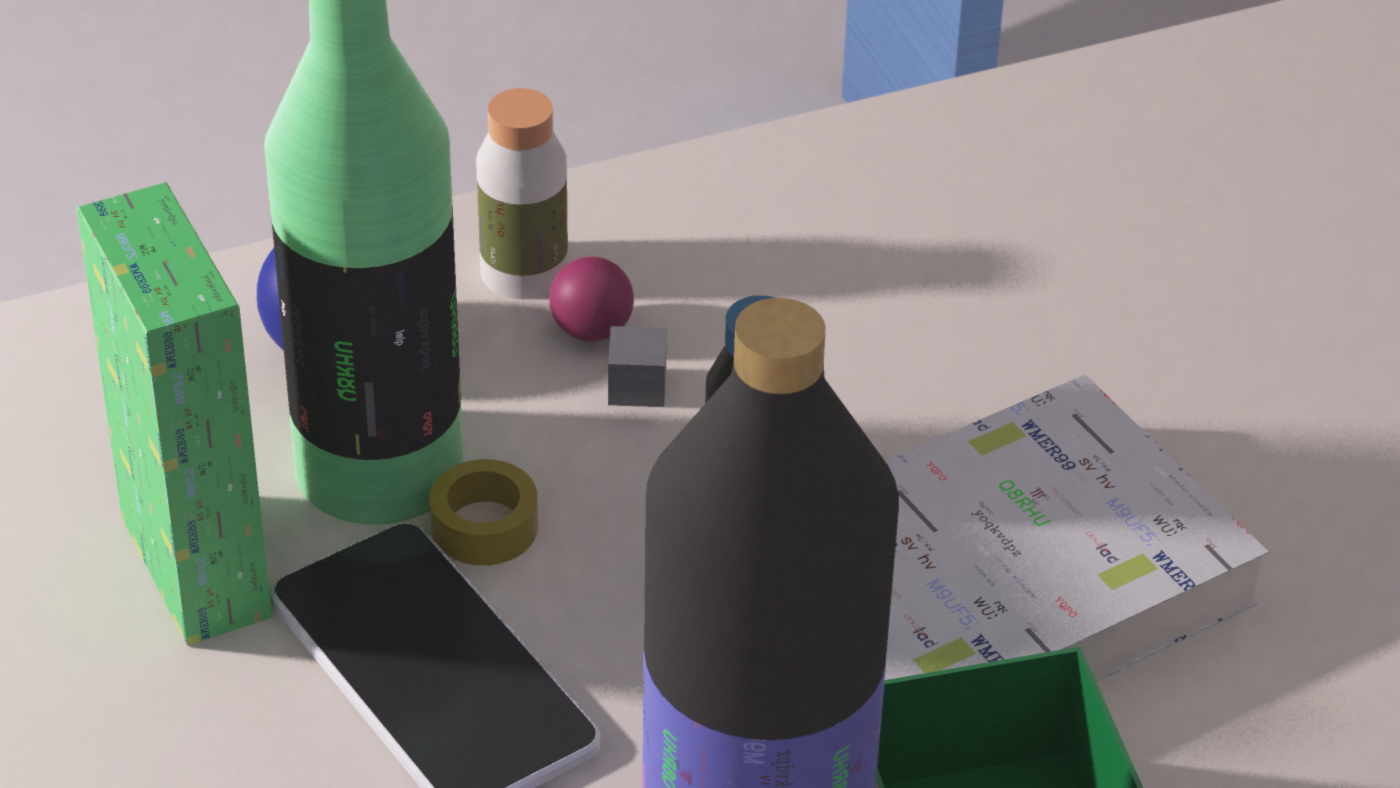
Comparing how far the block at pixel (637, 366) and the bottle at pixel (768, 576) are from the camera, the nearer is the bottle.
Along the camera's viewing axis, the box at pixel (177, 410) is 1.3 m out.
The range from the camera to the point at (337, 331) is 1.4 m.
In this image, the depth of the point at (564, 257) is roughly 1.5 m.
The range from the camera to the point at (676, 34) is 3.1 m.
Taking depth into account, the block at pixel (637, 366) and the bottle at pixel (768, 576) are 0.4 m apart.
